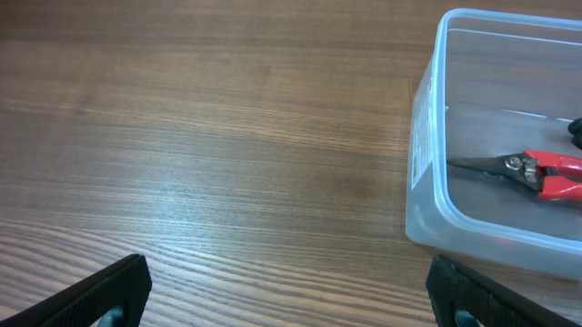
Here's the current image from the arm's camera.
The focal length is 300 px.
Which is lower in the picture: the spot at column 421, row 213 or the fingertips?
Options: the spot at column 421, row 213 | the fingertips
the fingertips

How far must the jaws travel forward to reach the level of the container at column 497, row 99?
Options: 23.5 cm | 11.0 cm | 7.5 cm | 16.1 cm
23.5 cm

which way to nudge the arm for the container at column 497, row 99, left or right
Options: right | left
right

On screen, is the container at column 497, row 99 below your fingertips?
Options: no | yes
no

